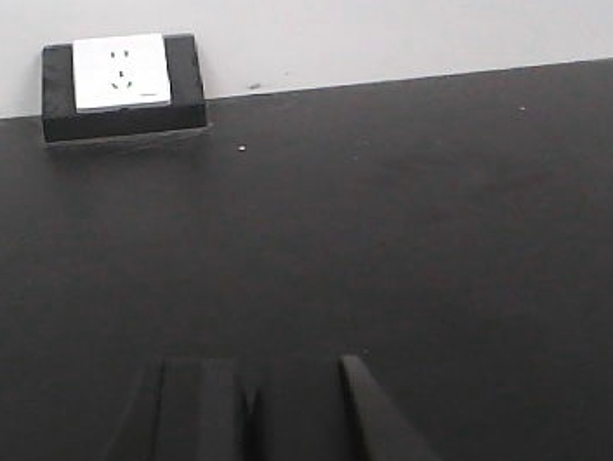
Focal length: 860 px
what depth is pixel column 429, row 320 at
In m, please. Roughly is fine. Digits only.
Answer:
0.46
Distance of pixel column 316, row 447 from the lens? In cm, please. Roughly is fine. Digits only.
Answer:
10
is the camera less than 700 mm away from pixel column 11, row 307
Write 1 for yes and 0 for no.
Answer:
1
